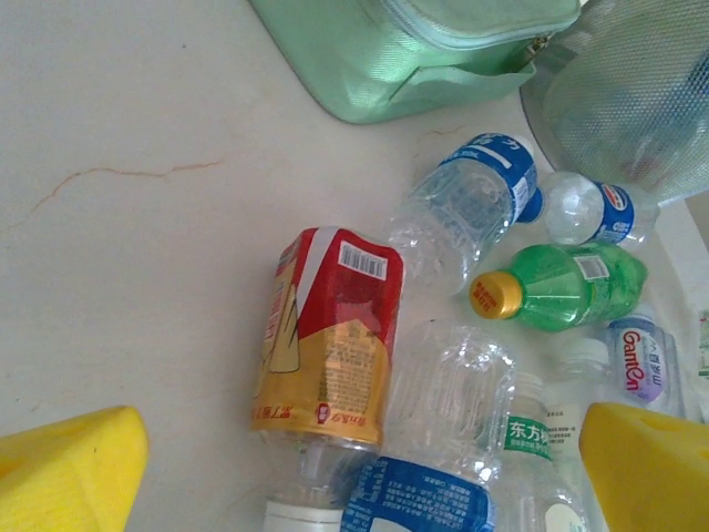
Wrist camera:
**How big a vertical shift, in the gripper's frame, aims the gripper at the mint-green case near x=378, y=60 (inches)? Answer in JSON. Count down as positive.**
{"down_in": -2.8}

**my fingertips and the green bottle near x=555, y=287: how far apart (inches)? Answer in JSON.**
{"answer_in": 8.8}

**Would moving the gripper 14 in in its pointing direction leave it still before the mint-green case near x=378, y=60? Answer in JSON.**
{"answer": false}

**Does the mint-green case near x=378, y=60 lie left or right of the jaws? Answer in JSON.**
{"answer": "right"}

